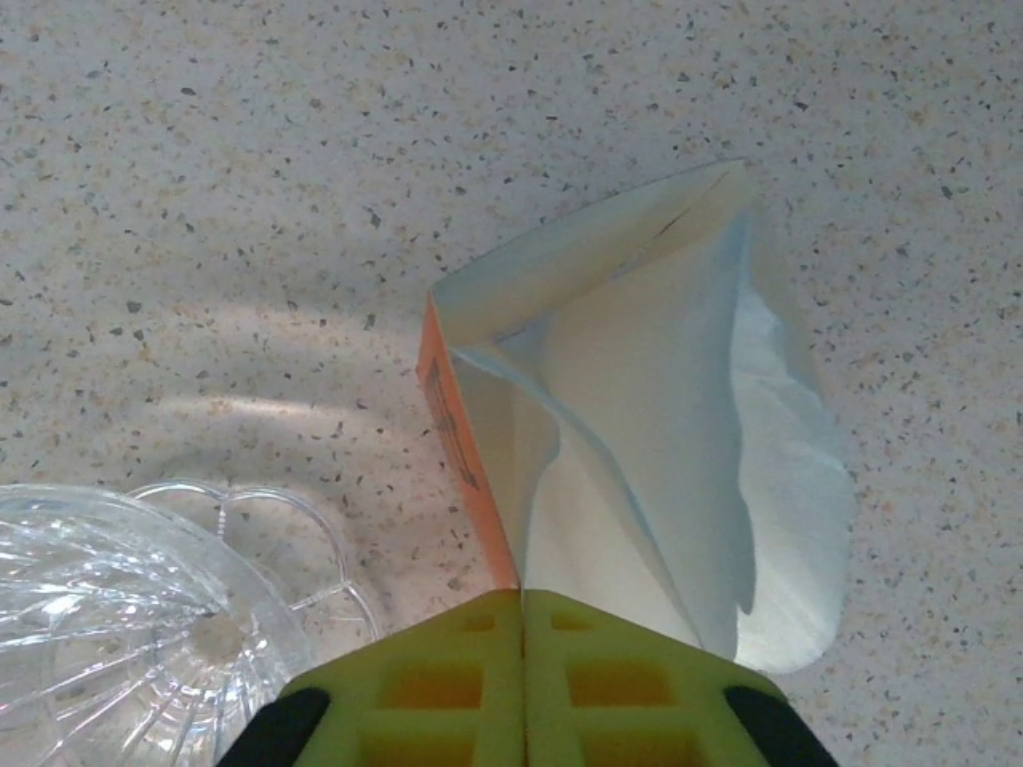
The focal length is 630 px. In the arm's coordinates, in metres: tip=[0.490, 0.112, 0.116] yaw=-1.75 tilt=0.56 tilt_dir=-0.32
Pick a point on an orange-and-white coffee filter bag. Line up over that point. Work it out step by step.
Orange-and-white coffee filter bag: pixel (486, 462)
Spot straight below the gripper: (496, 539)
Gap right in the picture ≈ -0.003 m
Gap up in the picture ≈ 0.023 m
Picture right, in the arm's axes = (cos(yaw), sin(yaw)) = (cos(-1.75), sin(-1.75)) = (-0.178, -0.984)
Picture up, in the arm's axes = (-sin(yaw), cos(yaw)) = (0.984, -0.178)
Move = gap right × picture right + gap up × picture up = -0.003 × (-0.178, -0.984) + 0.023 × (0.984, -0.178) = (0.023, -0.001) m
Goal = tip + move = (0.490, 0.112) + (0.023, -0.001) = (0.513, 0.111) m
Distance to move = √(0.023² + (-0.001)²) = 0.023 m
Lined up already (within 0.02 m)? 0.023 ≥ 0.02, so no
